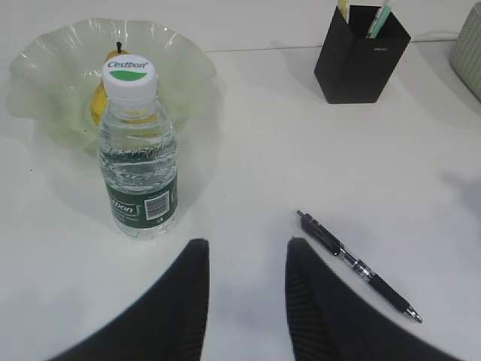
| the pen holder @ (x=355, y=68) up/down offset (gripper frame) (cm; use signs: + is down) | -2.3 |
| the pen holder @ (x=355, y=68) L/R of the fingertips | right |
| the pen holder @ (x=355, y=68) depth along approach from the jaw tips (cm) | 37.5 |
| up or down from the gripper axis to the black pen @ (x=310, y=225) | down |
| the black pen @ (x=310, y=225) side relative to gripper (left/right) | right |
